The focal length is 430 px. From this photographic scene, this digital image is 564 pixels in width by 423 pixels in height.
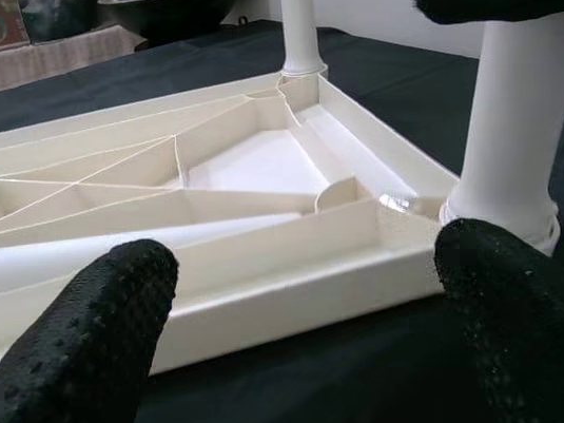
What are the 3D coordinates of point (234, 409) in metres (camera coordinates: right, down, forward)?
(-0.022, 0.090, 0.192)

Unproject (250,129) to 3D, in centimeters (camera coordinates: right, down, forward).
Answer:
(-3.2, -8.1, 42.6)

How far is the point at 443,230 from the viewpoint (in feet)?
0.332

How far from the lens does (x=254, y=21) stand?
96.8cm

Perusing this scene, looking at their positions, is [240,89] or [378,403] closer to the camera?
[378,403]

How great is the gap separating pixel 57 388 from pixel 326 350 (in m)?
0.169

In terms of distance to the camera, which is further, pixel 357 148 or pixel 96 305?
pixel 357 148

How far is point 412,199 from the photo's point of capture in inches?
9.23

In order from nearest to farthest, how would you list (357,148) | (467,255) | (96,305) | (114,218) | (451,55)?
(96,305), (467,255), (114,218), (357,148), (451,55)

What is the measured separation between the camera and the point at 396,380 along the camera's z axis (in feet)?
0.658

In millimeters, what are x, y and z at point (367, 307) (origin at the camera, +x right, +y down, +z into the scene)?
(43, 49, 219)

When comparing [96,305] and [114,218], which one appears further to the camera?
[114,218]

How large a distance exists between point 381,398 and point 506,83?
15.1cm

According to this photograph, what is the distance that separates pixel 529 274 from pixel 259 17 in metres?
1.035

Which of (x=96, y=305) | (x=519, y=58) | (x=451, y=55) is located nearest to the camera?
(x=96, y=305)

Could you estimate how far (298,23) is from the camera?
453mm

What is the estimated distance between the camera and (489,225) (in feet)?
0.301

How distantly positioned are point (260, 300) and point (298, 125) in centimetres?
23.1

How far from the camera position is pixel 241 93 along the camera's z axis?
0.464 meters

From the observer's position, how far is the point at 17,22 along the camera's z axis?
1.105m

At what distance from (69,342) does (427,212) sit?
0.677 ft

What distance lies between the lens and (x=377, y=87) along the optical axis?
0.531 meters

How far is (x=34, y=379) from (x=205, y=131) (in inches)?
13.69
